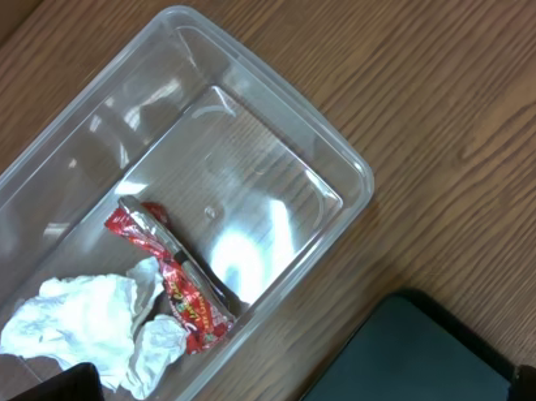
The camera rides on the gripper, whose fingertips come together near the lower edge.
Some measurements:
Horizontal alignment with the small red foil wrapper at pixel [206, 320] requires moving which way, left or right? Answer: left
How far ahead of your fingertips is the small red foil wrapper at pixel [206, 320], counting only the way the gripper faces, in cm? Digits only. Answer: 19.8
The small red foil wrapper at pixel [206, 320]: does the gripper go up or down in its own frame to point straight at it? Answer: down
